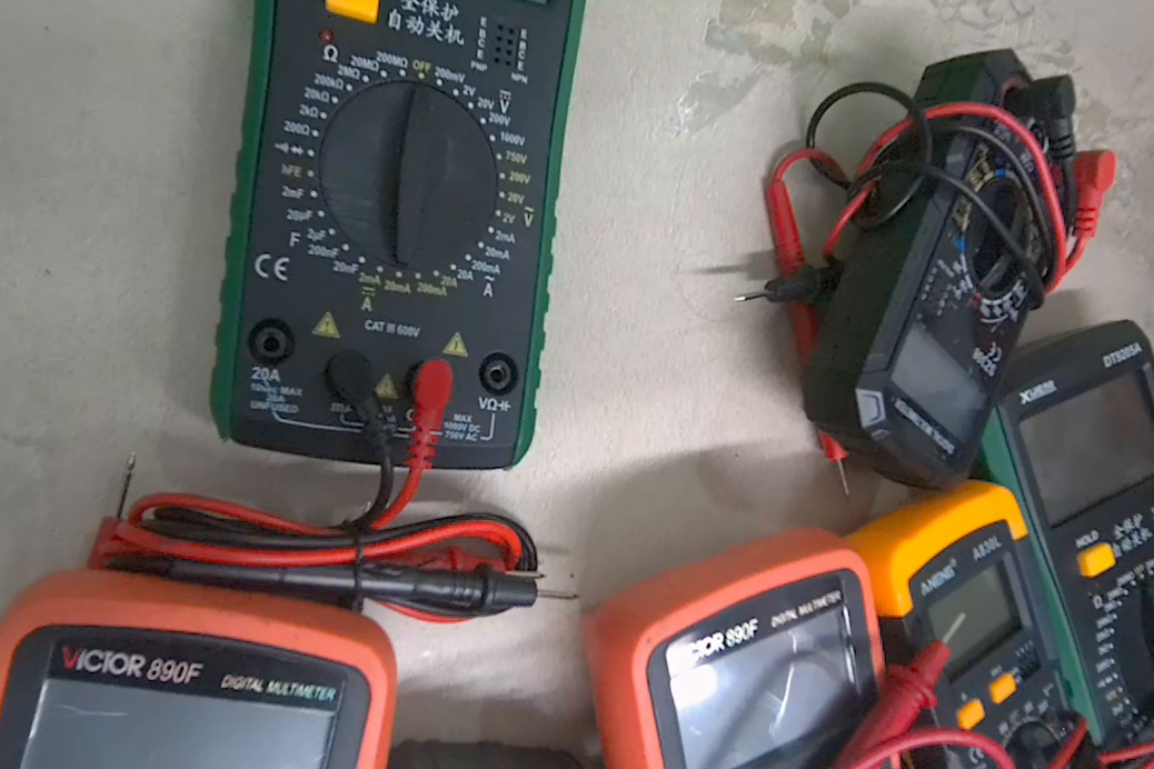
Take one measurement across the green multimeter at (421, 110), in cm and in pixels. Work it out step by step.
Actual size ~ 7.6 cm
Edge pixels: (249, 94), (564, 125)
Size in pixels = sqrt((564 - 249)**2 + (125 - 94)**2) = 317 px
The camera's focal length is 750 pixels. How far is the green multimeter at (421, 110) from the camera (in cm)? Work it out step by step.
Depth = focal length * actual size / size in pixels = 750 * 7.6 / 317 = 18.0 cm
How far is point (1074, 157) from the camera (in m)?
0.216
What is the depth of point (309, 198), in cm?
17.7
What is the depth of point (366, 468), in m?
0.200
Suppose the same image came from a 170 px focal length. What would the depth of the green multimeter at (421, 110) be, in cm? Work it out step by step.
Depth = focal length * actual size / size in pixels = 170 * 7.6 / 317 = 4.1 cm
